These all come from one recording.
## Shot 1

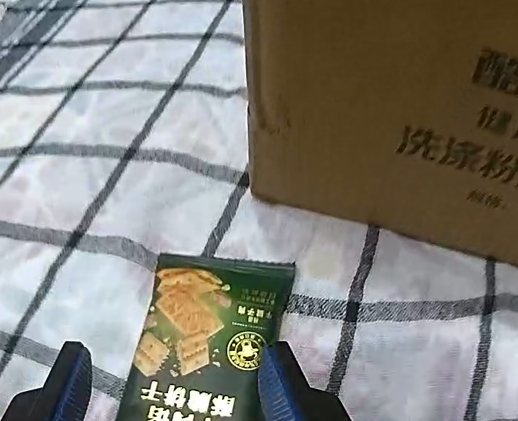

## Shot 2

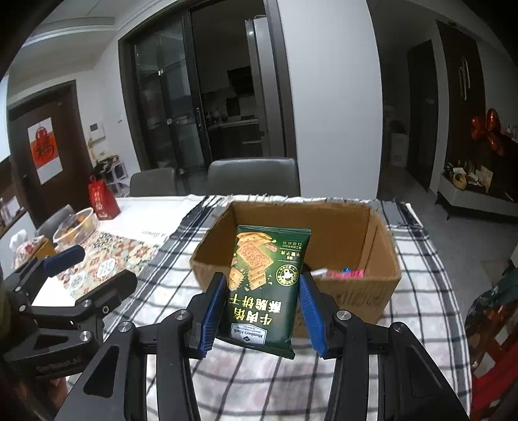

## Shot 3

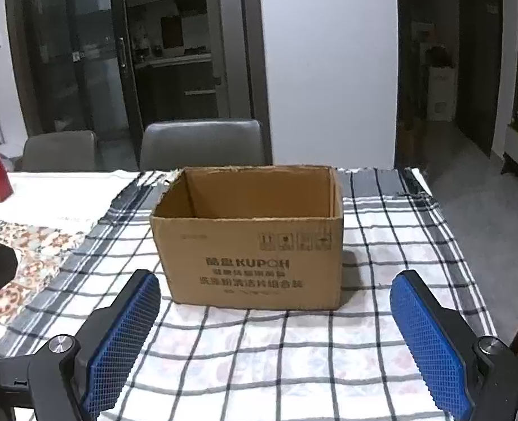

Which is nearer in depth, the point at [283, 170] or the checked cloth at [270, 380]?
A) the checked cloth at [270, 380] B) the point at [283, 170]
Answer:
A
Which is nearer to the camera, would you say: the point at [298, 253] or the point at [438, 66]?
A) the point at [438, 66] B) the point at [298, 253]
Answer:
B
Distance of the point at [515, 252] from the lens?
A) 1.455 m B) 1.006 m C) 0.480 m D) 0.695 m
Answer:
A
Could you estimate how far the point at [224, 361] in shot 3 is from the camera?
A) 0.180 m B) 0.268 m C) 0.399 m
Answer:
C
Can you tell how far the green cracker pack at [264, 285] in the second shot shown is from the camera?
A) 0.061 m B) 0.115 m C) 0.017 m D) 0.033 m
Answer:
B
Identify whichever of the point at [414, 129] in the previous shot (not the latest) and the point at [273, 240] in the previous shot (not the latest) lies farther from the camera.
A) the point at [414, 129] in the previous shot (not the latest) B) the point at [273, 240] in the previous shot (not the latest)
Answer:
A
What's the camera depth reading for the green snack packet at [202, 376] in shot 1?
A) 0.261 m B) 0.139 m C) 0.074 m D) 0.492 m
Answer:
B
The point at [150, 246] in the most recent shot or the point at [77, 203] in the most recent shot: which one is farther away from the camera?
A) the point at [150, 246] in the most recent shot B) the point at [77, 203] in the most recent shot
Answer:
B
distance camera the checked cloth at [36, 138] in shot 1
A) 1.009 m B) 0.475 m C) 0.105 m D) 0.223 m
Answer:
D
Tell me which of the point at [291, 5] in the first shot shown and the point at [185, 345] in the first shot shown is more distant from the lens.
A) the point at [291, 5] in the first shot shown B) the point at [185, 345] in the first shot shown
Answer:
B
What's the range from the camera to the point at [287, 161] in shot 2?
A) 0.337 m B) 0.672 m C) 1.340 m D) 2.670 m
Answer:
B
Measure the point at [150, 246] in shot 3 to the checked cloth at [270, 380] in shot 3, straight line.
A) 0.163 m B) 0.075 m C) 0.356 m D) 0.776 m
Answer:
C
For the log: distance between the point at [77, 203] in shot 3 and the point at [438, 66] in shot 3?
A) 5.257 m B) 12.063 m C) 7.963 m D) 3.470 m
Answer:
D
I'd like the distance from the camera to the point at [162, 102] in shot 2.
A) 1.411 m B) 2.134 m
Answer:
A
